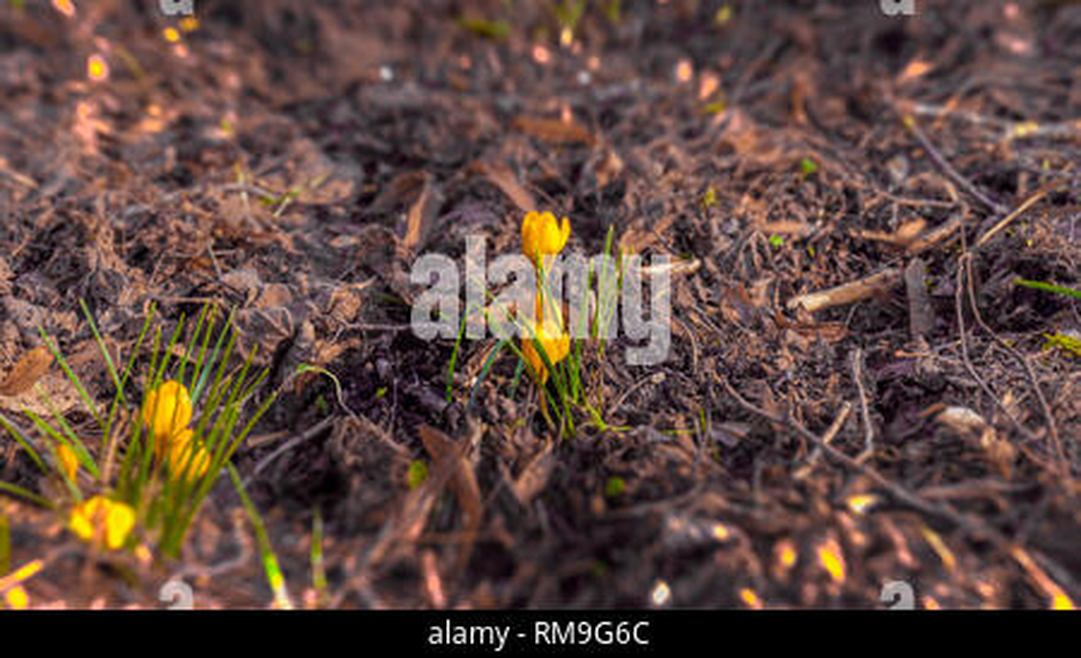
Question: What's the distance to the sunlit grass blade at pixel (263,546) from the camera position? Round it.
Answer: 15 in

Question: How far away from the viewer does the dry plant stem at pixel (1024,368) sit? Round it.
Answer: 18 in

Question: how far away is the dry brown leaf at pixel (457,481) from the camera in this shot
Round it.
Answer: 16 in

